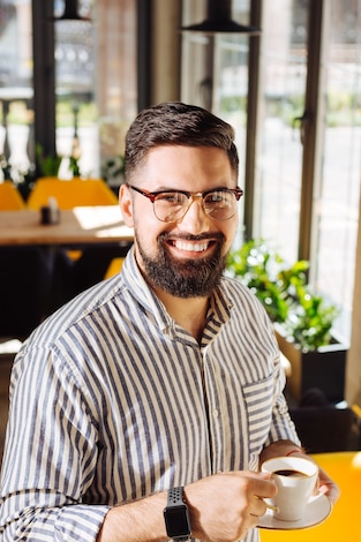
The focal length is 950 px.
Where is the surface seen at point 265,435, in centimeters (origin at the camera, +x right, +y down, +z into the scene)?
(16, 30, 176)

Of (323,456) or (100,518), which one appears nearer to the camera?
(100,518)

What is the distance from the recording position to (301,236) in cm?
561

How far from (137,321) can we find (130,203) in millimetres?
204

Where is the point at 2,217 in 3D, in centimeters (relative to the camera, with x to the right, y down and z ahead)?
(-117, -35, 621)

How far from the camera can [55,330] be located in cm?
155

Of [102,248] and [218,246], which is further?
[102,248]

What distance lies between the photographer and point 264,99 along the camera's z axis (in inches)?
246

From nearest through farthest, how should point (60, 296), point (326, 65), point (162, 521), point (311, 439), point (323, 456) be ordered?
point (162, 521), point (323, 456), point (311, 439), point (326, 65), point (60, 296)

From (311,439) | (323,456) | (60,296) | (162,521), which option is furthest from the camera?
(60,296)

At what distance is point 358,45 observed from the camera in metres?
4.80

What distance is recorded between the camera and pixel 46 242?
5707 millimetres

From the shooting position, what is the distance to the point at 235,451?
5.54 feet

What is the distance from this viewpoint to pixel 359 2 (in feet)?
15.7

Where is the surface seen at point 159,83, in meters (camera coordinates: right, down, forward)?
(-0.18, -1.60, 8.13)

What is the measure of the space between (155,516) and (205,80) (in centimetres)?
631

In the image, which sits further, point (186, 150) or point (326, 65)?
point (326, 65)

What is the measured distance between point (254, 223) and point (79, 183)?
147 centimetres

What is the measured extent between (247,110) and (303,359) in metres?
2.15

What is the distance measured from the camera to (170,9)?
792 cm

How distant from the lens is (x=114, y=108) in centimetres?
844

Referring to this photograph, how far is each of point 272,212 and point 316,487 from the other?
462 centimetres

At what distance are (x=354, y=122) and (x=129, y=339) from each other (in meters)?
3.59
